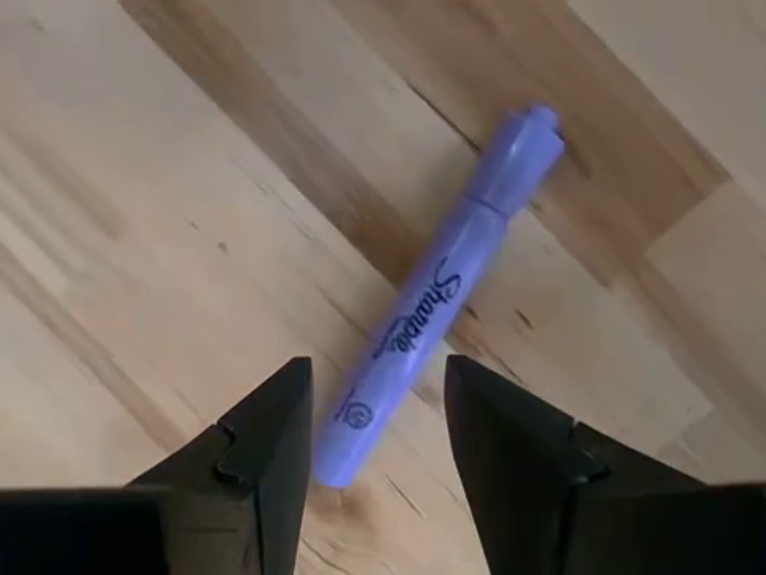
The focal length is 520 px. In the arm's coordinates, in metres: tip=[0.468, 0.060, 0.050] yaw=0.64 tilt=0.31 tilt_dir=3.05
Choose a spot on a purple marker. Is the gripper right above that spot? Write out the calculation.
Purple marker: at (436, 304)
Spot straight below the gripper: (404, 335)
Error right in the image ≈ 0.009 m
Error up in the image ≈ 0.009 m
Image right, in the arm's axes = (cos(yaw), sin(yaw)) = (cos(0.64), sin(0.64)) = (0.802, 0.597)
Image up, in the arm's axes = (-sin(yaw), cos(yaw)) = (-0.597, 0.802)
Move = error right · image right + error up · image up = 0.009 · (0.802, 0.597) + 0.009 · (-0.597, 0.802) = (0.002, 0.013) m
Goal = tip + move = (0.468, 0.060) + (0.002, 0.013) = (0.470, 0.073) m
Length of the move = √(0.002² + 0.013²) = 0.013 m
Lined up (within 0.02 m)? 0.013 < 0.02, so yes
